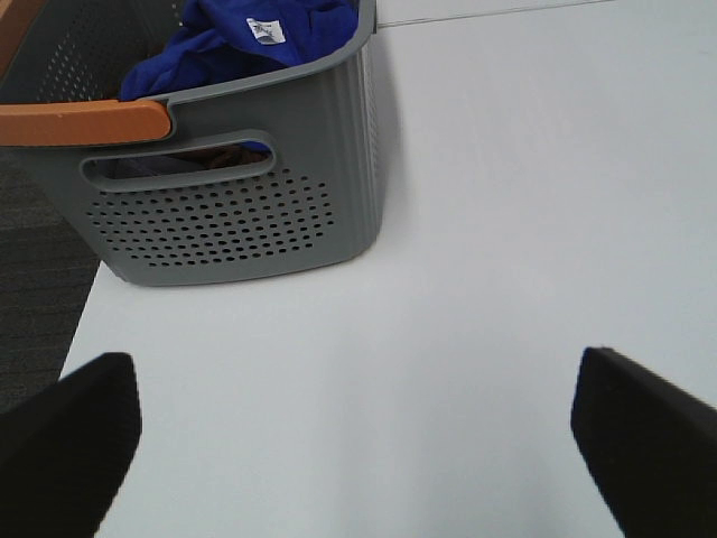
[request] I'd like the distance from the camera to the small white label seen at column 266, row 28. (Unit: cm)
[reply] Around 54.6 cm.
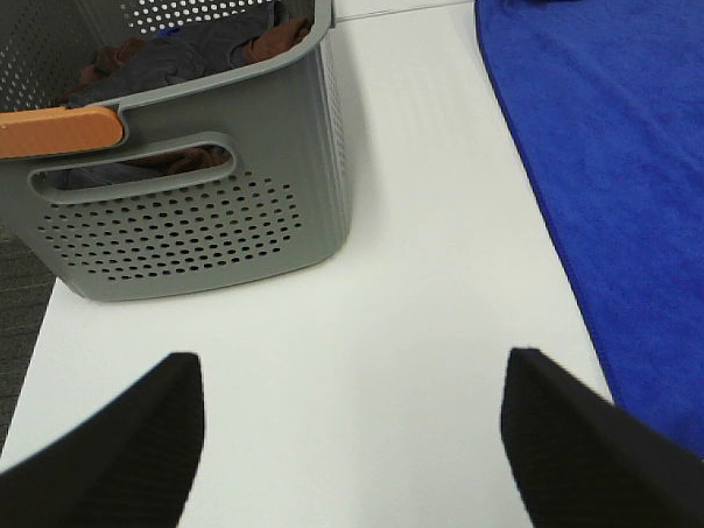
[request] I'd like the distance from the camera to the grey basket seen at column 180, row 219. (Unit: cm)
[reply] Around 38.0 cm.
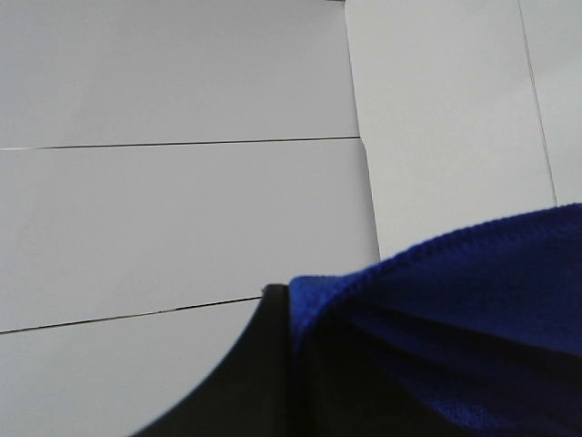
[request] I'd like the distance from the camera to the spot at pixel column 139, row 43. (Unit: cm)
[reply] Around 112.2 cm.
